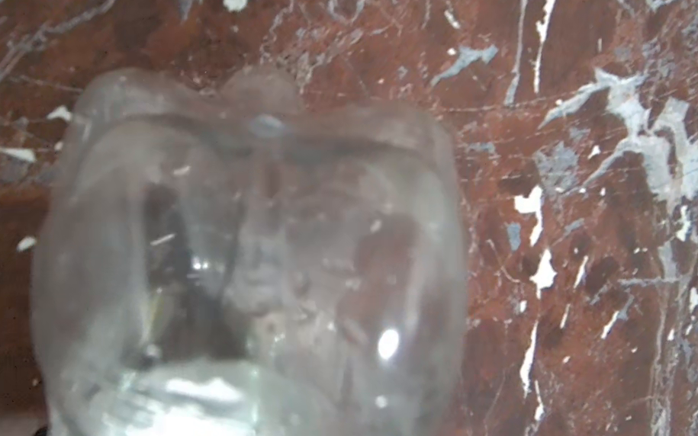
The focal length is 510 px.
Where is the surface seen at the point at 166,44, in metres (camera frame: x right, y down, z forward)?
(-0.038, -0.034, 0.098)

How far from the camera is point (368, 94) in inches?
5.08

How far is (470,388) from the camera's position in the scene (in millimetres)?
177

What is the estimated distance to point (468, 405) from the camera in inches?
7.05

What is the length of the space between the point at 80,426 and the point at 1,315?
0.039 m

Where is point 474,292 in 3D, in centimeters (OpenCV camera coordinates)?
(3.4, 1.9, 16.8)

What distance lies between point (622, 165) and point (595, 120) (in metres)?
0.021

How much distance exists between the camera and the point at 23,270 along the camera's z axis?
3.68 inches

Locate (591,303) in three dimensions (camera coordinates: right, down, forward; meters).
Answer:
(0.076, 0.025, 0.199)

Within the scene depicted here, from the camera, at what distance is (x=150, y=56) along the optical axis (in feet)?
0.319

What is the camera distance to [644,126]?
190 millimetres

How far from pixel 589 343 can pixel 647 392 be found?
4.5 cm

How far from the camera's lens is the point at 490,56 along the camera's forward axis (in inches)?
5.81

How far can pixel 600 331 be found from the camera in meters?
0.206

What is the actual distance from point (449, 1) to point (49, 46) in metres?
0.097

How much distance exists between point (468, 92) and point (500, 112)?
0.044 ft

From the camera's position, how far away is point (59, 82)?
88mm
